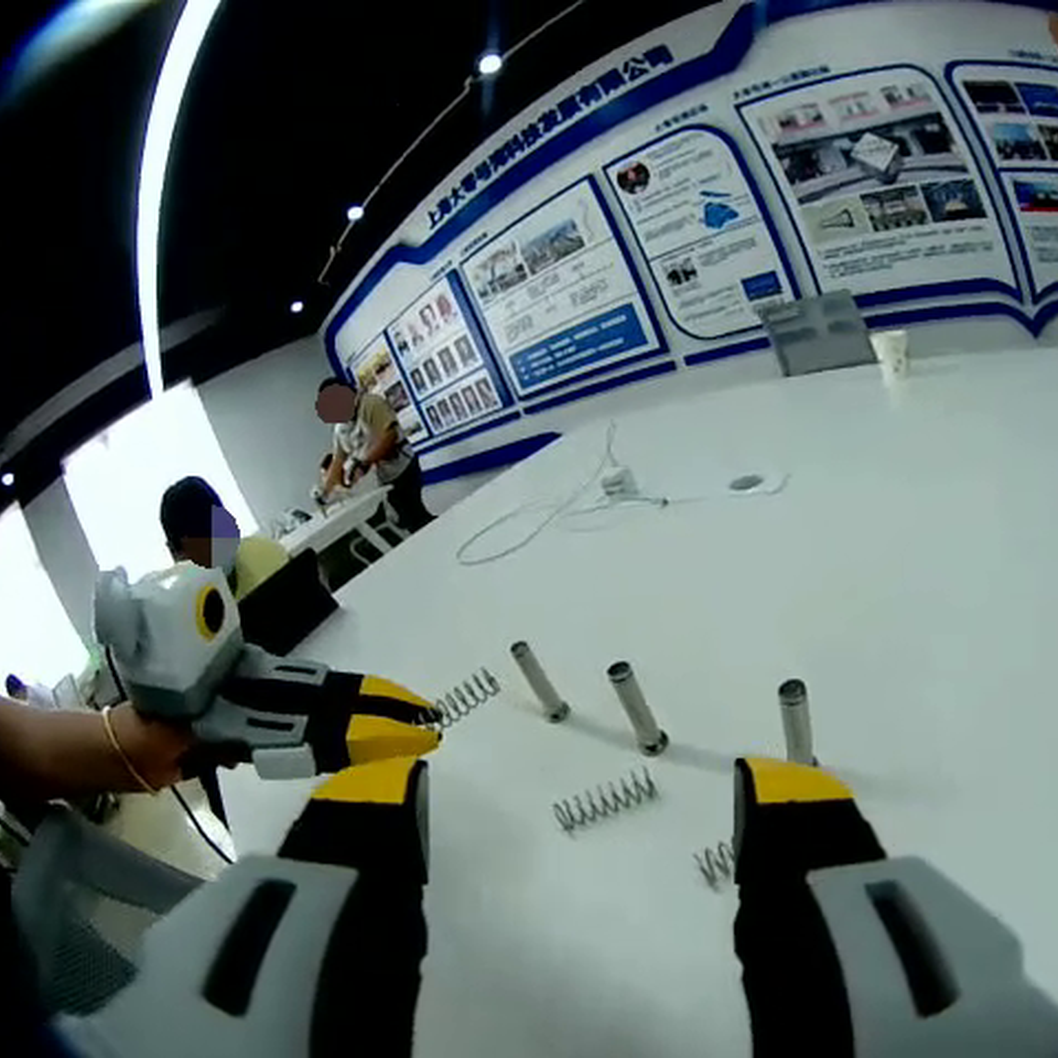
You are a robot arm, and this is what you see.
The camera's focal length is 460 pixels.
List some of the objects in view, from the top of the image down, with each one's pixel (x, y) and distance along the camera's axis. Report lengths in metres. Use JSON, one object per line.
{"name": "white paper cup", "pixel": [891, 349], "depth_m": 0.612}
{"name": "white power adapter", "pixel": [618, 483], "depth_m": 0.581}
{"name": "black laptop", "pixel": [289, 605], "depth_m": 0.619}
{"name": "metal cylindrical tube", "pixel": [794, 702], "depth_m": 0.156}
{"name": "metal cylindrical tube", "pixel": [554, 708], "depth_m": 0.280}
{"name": "metal cylindrical tube", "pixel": [651, 739], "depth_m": 0.227}

